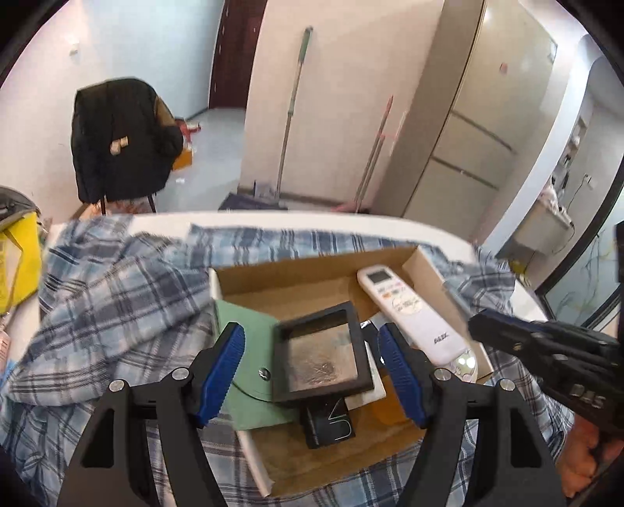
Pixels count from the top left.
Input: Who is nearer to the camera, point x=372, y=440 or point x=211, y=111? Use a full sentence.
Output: Comparing point x=372, y=440 and point x=211, y=111, the smaller distance from the camera belongs to point x=372, y=440.
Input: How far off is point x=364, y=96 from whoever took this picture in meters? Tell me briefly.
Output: The photo places point x=364, y=96 at a depth of 1.10 m.
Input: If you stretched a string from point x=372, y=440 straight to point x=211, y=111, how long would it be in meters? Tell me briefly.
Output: As the crow flies, point x=372, y=440 to point x=211, y=111 is 4.27 m.
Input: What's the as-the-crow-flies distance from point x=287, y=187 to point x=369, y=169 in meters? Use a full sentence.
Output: The direct distance between point x=287, y=187 and point x=369, y=169 works out to 0.57 m.
